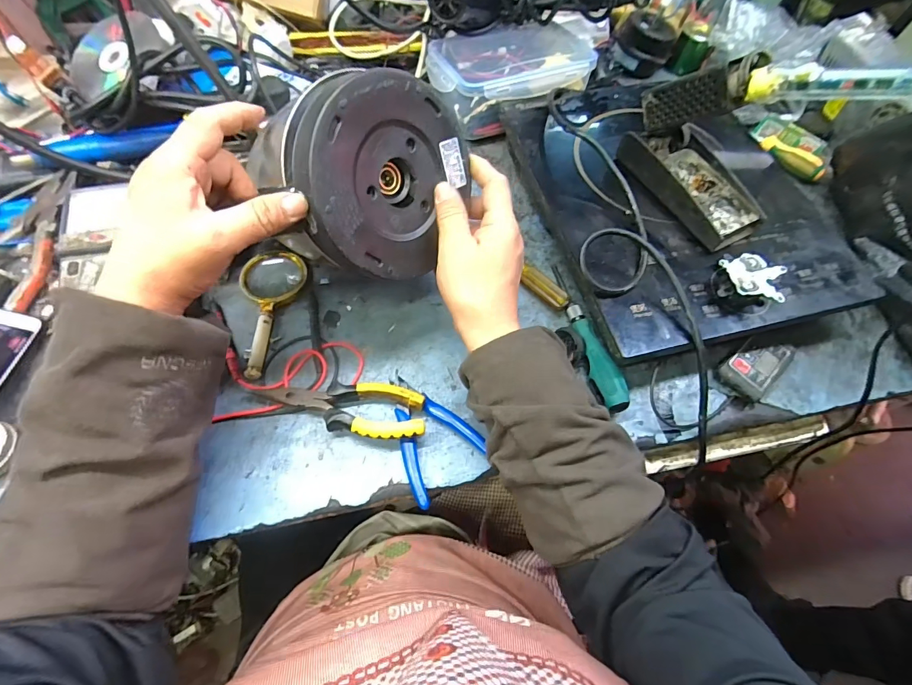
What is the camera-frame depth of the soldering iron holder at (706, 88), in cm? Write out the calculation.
Edge pixels: (641, 105), (770, 61)
Real span across the view ≈ 13.1 cm
Apparent span = sqrt((770 - 641)^2 + (105 - 61)^2) = 136 px
Focal length ≈ 420 px
Depth = focal length * real span / apparent span = 420 * 13.1 / 136 = 40.5 cm
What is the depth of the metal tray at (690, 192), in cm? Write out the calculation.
Edge pixels: (629, 132), (740, 240)
Real span across the view ≈ 16.8 cm
Apparent span = sqrt((740 - 629)^2 + (240 - 132)^2) = 155 px
Depth = focal length * real span / apparent span = 420 * 16.8 / 155 = 45.5 cm
